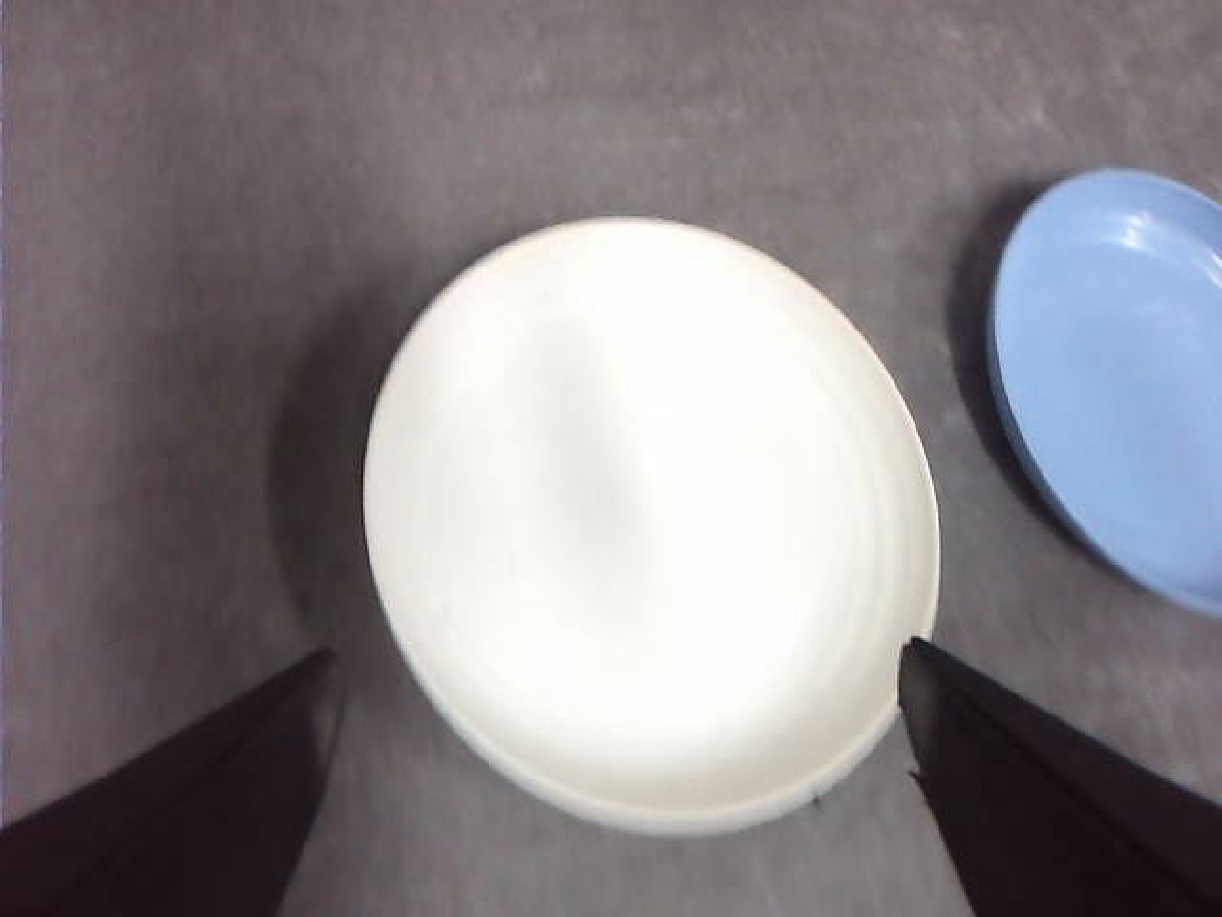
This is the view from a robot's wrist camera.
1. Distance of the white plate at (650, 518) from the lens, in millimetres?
312 millimetres
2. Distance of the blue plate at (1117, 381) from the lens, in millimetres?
394 millimetres
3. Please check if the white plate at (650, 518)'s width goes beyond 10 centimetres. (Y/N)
Y
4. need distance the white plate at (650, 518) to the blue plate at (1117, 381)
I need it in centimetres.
23.6 centimetres
